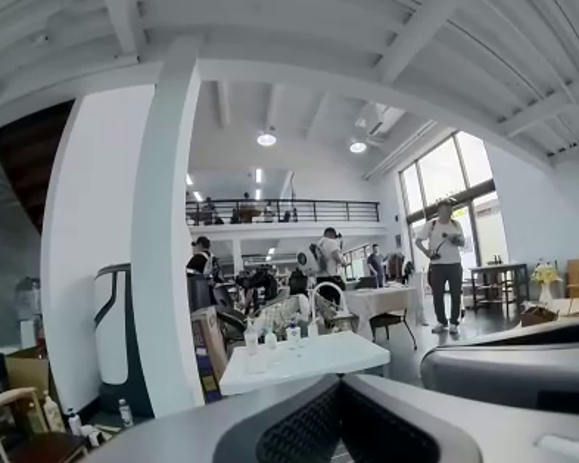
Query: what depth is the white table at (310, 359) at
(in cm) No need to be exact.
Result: Its depth is about 100 cm.
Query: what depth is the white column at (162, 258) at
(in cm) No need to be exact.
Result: Its depth is about 110 cm.
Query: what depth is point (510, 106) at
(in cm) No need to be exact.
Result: Its depth is about 182 cm.
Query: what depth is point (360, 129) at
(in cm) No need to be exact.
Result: Its depth is about 714 cm.
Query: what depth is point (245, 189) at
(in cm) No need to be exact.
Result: Its depth is about 776 cm.
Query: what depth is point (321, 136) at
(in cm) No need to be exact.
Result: Its depth is about 770 cm.
